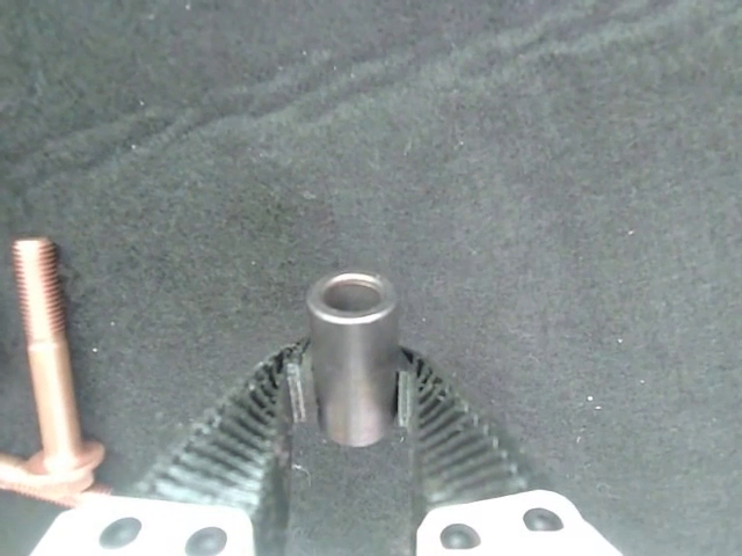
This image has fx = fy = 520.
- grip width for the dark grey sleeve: 2.0 cm.
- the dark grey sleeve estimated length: 3.9 cm.
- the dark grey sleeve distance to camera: 10.4 cm.
